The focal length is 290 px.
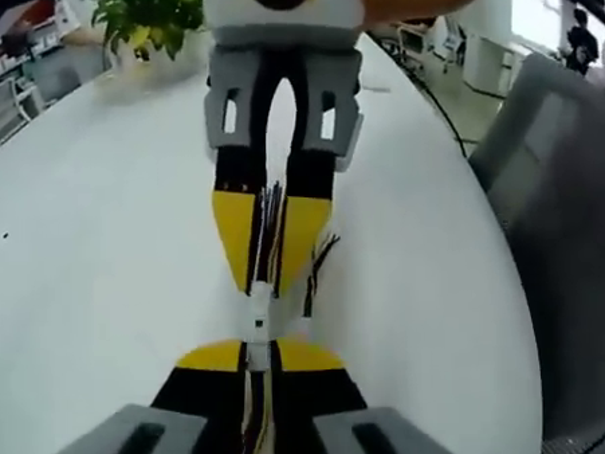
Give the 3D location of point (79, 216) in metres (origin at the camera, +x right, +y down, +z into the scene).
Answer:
(-0.253, -0.007, 0.251)

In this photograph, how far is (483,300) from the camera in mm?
183

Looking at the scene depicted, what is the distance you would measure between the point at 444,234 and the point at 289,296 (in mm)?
147

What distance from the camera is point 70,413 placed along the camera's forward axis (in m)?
0.114

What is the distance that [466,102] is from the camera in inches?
99.12

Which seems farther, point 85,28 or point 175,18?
point 85,28

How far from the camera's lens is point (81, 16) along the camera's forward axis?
2.315ft

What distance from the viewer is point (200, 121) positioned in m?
0.399

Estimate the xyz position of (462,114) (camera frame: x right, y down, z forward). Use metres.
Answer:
(1.601, -1.039, 2.291)

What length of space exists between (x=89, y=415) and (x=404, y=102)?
1.853 ft

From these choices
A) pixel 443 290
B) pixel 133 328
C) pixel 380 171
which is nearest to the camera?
pixel 133 328

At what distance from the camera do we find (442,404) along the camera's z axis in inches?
5.30

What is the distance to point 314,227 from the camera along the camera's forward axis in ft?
0.422

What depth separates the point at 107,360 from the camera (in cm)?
14.9

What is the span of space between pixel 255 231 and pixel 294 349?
5.6 cm

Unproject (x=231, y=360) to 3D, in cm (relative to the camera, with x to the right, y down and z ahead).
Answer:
(-2.4, 4.7, 8.9)

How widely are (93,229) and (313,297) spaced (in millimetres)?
234

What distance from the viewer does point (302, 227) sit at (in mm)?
128

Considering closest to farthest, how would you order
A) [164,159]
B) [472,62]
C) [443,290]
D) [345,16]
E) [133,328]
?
[345,16], [133,328], [443,290], [164,159], [472,62]

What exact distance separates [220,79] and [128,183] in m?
0.239

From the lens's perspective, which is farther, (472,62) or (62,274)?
(472,62)

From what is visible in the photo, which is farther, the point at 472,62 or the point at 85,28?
the point at 472,62

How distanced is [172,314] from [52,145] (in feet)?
1.770
